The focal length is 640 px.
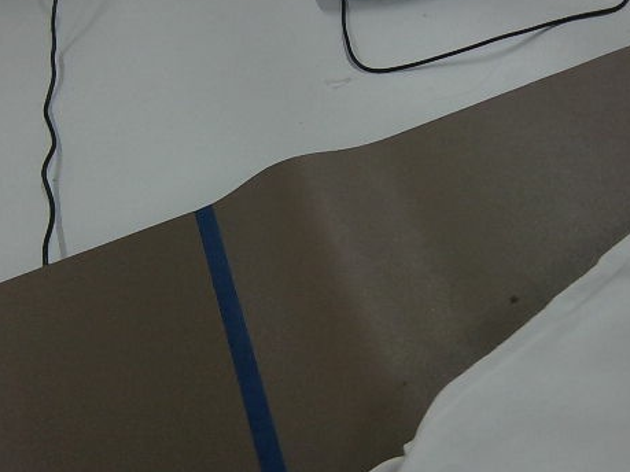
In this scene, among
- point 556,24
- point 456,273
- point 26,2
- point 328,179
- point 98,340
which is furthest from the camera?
point 26,2

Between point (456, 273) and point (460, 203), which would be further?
point (460, 203)

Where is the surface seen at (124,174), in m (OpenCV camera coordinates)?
(-0.154, -0.049, 0.526)

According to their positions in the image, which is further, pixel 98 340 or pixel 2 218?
pixel 2 218

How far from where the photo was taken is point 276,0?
0.62 metres

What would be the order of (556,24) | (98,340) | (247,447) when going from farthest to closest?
(556,24) > (98,340) > (247,447)

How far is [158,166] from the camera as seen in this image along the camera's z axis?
0.52m

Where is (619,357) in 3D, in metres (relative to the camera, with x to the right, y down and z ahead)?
(0.121, 0.048, 0.248)

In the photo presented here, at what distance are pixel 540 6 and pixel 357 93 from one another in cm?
17.8

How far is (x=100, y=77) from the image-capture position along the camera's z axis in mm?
606

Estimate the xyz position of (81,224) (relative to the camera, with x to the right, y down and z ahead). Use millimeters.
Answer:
(-180, -9, 504)

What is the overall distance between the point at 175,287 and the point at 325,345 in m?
0.09

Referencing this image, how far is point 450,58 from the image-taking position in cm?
52.5

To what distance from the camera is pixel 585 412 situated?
239 millimetres

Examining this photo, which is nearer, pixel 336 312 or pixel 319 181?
pixel 336 312

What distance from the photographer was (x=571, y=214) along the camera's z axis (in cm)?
29.6

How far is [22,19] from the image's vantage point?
0.69m

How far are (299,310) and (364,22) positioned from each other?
0.36m

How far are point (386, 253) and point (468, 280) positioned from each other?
42 millimetres

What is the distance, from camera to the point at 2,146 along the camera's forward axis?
57.7 centimetres

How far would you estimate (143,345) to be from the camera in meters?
0.31

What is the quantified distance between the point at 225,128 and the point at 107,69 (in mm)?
159

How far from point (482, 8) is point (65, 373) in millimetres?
447
